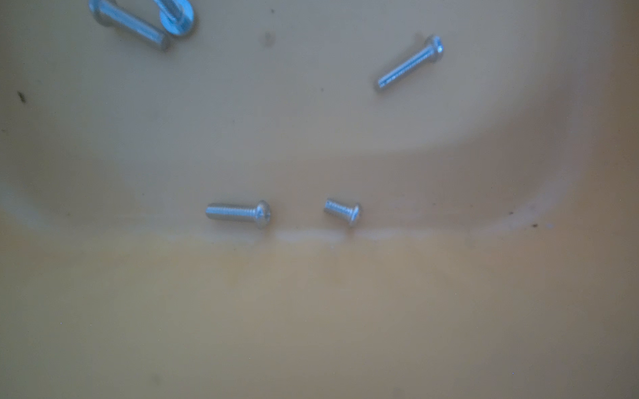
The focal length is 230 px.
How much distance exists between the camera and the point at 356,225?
85 millimetres

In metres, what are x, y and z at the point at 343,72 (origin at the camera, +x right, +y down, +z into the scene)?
(0.008, -0.041, 0.081)

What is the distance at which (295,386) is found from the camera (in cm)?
5.8

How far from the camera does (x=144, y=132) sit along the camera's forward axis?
8.1cm

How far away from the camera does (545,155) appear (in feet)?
0.271

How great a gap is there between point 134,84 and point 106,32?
1.8 cm

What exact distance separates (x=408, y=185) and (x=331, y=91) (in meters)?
0.042

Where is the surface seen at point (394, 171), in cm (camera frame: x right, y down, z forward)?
(2.7, -0.9, 8.4)

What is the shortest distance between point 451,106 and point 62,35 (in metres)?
0.137

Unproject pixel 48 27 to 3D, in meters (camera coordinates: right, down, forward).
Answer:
(-0.094, -0.056, 0.077)

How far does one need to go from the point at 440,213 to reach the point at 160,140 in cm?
10.6

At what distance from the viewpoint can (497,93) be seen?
0.082m

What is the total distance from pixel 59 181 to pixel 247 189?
72 mm

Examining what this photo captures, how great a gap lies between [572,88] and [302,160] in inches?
3.69

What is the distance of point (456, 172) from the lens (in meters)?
0.084

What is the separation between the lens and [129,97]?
7.9 cm

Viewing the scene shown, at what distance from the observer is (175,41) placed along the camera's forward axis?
3.09 inches

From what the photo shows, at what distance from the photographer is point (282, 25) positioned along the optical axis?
7.9 centimetres
